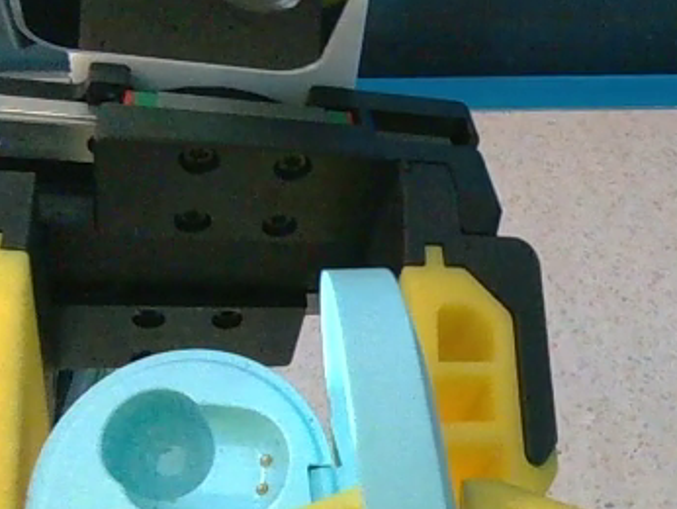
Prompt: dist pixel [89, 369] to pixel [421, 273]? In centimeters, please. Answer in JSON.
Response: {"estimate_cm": 7.7}

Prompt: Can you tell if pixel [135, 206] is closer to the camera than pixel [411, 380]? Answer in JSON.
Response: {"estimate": false}

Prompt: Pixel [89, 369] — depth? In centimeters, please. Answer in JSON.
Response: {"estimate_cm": 16.5}

